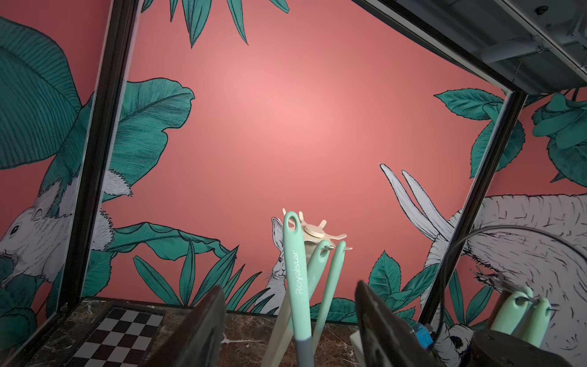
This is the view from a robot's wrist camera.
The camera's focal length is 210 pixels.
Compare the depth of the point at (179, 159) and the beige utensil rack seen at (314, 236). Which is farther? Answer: the point at (179, 159)
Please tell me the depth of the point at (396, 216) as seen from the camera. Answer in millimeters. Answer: 768 mm
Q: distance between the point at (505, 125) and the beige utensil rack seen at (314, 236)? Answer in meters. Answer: 0.972 m
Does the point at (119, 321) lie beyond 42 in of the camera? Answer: no
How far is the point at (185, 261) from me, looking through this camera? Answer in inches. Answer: 23.3 in
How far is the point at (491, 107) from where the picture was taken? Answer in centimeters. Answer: 77.2 cm
